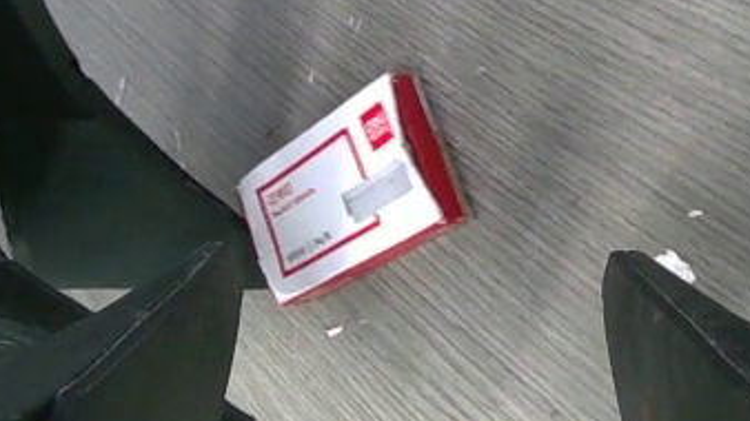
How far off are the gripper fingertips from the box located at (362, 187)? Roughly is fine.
~3 inches.
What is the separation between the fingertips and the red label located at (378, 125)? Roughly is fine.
~3 inches.
